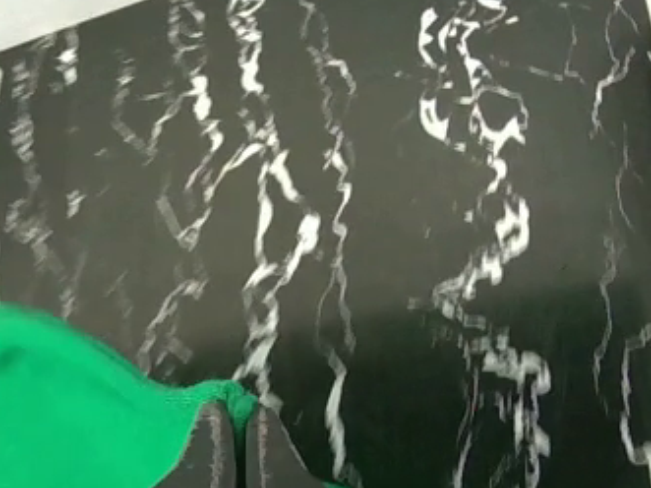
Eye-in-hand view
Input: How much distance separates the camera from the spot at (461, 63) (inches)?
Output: 16.8 in
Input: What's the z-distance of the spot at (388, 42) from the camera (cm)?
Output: 44.5 cm
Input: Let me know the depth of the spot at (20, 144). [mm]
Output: 508 mm
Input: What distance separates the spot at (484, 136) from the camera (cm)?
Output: 41.1 cm
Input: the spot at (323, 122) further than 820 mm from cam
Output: no
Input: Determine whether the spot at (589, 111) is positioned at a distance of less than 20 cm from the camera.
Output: no
